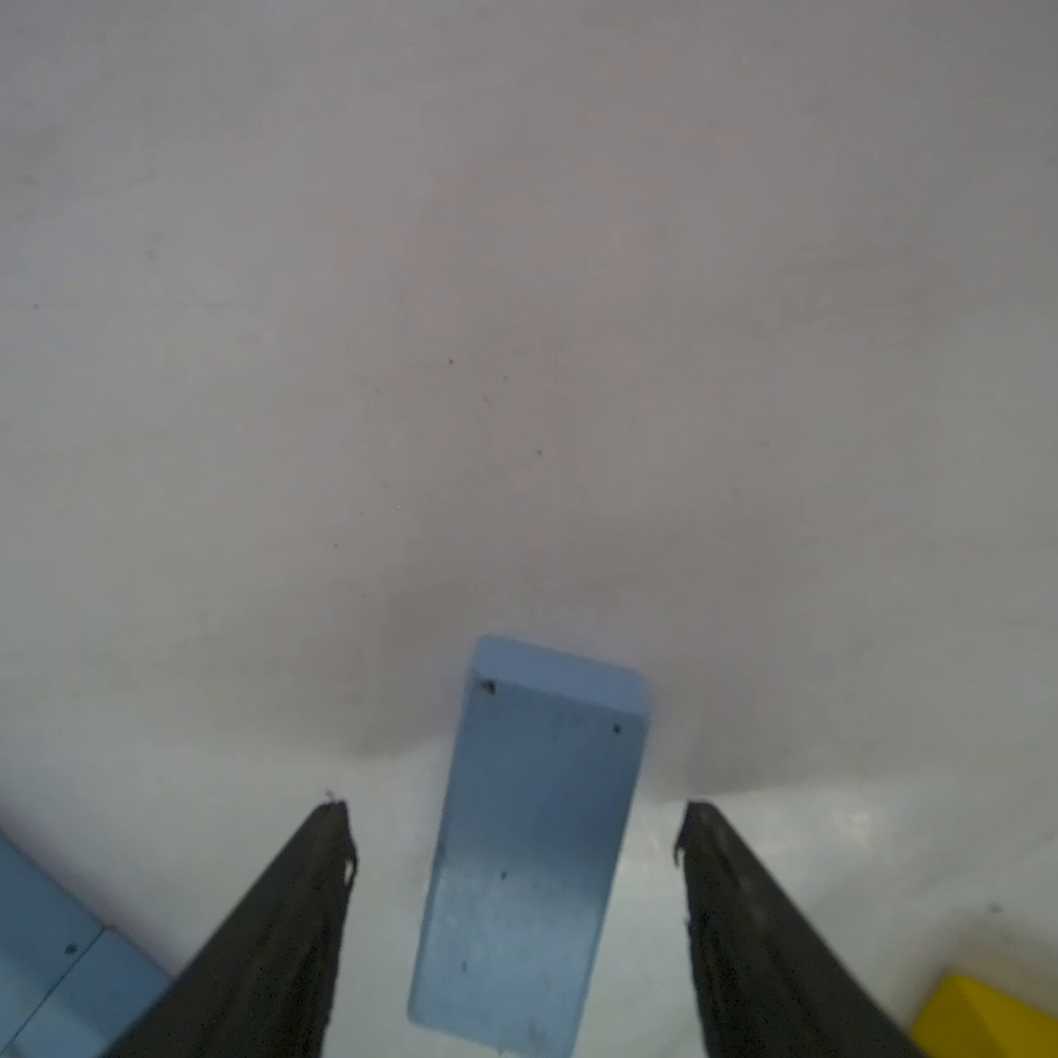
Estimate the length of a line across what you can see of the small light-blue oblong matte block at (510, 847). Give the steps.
Physical size ≈ 2.8 cm
Opposite edges: (439, 830), (615, 872)
Size in the image = √((615 − 439)² + (872 − 830)²) = 181 px
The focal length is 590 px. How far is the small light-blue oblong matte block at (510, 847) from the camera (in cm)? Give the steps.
Distance from the camera = focal length × physical size ÷ size in the image = 590 × 2.8 ÷ 181 = 9.1 cm
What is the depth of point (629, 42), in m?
0.09
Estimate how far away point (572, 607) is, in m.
0.10
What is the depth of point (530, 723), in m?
0.09
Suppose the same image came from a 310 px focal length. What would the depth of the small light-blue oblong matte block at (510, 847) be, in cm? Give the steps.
Distance from the camera = focal length × physical size ÷ size in the image = 310 × 2.8 ÷ 181 = 4.8 cm
